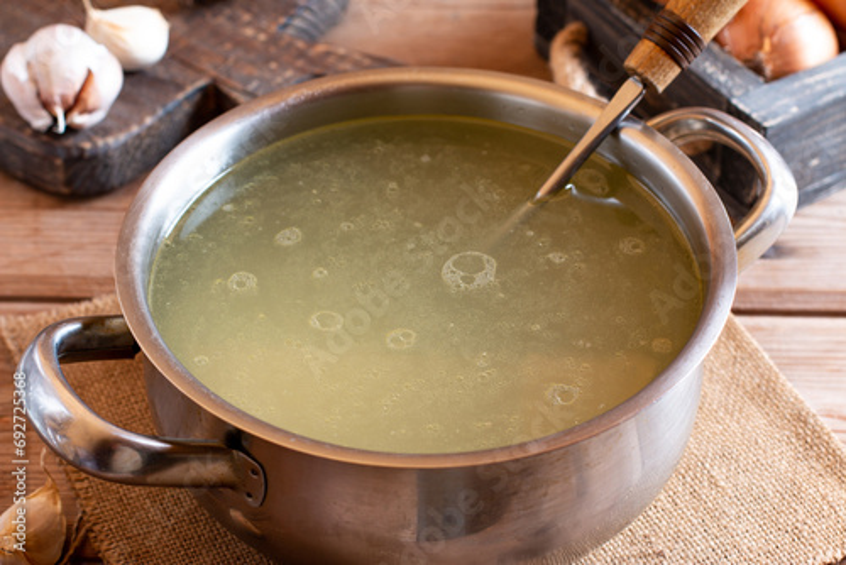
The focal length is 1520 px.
Give the depth of the surface at column 616, row 457 relative to the camera. I need it in centimeters. Leave out the unit.
53.2

Please compute the straight-line distance between the surface at column 379, row 173 and the pot's left handle at column 112, row 438. I need it in centimeters. Leave out the unit.
20.1

distance camera the pot's left handle at column 112, row 438
I need it in centimeters. Leave out the unit.
51.9

Estimate the true distance between the surface at column 452, row 171 and the surface at column 7, row 269. I need it in centimeters. Leave out the unit.
23.5

